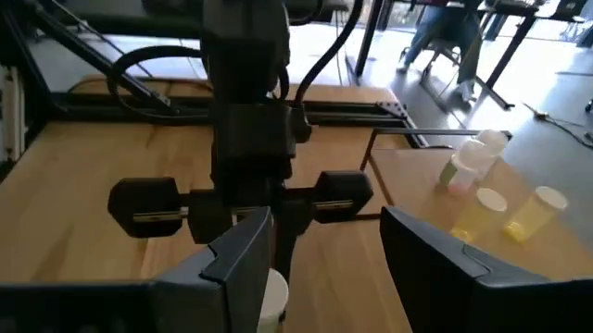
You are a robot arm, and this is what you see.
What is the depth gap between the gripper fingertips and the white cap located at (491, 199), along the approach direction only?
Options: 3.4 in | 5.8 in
5.8 in

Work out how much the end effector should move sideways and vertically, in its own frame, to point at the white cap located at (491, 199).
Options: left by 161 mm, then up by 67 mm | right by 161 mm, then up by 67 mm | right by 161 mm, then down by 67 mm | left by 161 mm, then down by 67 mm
right by 161 mm, then down by 67 mm

